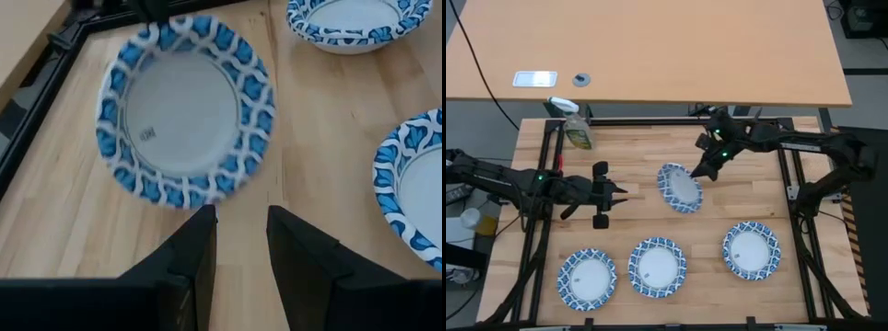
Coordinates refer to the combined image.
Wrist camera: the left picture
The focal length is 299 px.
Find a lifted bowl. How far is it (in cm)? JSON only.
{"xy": [185, 109], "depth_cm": 28.3}
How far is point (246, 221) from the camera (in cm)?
31.4
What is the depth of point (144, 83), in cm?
26.9
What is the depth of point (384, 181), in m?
0.26
